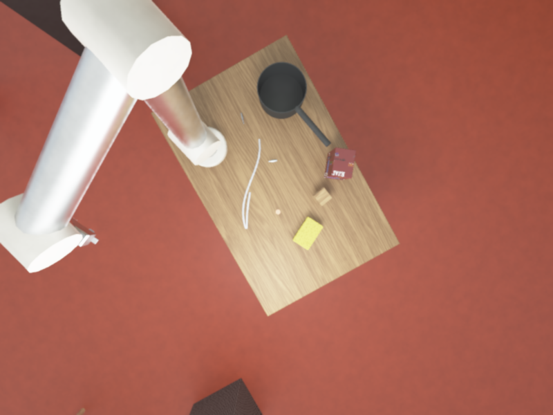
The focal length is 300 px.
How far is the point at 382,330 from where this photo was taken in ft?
6.04

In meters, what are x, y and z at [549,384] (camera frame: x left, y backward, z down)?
(-1.682, -1.862, 1.089)

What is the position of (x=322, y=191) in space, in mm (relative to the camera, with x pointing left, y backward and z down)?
(-166, -1088, -56)

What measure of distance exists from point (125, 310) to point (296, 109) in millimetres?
1589

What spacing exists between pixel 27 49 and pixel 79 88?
1.92m

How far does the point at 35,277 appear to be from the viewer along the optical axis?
181.6cm

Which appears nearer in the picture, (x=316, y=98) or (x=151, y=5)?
(x=151, y=5)

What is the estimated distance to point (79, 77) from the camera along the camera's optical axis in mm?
411

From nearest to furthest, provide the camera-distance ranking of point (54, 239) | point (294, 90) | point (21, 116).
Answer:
point (54, 239) → point (294, 90) → point (21, 116)

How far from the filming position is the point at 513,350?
1849 millimetres

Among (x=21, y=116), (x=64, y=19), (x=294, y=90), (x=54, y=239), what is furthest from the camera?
(x=21, y=116)

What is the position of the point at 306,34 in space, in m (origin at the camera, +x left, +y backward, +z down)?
(-0.174, -1.744, -0.996)

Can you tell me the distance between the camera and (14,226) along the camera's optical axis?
1.818ft

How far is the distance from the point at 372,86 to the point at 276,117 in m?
0.93

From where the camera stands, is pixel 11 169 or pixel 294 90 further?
pixel 11 169

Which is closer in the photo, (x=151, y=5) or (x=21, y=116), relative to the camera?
(x=151, y=5)

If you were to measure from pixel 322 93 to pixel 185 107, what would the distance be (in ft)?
4.33

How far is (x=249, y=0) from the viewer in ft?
5.68

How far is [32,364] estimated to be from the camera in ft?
6.05

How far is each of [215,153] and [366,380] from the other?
1668mm

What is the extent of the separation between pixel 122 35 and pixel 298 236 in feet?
2.80

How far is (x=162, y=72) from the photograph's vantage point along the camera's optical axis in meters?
0.42

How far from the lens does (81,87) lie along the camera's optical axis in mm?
414
